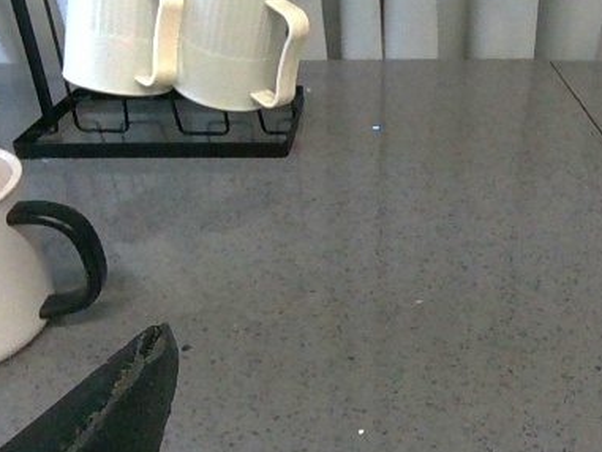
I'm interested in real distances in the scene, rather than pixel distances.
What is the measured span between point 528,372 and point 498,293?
62mm

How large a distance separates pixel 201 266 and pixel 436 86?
0.359 metres

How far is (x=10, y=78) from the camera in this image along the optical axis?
71.9 cm

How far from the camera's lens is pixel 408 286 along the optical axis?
0.363 m

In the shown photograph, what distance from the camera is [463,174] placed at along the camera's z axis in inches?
18.64

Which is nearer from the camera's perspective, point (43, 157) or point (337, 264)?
point (337, 264)

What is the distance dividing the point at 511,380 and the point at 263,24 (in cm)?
28.4

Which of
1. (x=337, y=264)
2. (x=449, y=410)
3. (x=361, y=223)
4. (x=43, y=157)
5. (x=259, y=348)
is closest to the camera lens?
(x=449, y=410)

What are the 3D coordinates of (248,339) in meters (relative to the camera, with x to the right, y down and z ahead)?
(-0.027, 0.059, 0.336)

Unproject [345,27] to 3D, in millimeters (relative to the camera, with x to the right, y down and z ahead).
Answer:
(51, -230, 719)

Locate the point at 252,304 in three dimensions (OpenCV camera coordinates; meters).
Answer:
(-0.027, 0.044, 0.360)

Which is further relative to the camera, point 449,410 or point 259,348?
point 259,348

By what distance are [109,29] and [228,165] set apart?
13.2cm

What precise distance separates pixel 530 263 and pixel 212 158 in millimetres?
270

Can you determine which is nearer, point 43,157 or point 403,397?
point 403,397

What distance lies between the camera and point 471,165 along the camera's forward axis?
1.593 ft

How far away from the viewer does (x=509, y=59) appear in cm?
69.5

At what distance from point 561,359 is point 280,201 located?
22.5 centimetres

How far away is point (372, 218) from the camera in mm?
429

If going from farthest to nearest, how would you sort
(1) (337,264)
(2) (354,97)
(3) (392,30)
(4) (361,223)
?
(3) (392,30), (2) (354,97), (4) (361,223), (1) (337,264)

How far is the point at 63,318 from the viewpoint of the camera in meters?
0.361

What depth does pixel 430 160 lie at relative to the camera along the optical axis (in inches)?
19.60

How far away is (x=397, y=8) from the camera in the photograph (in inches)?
27.20
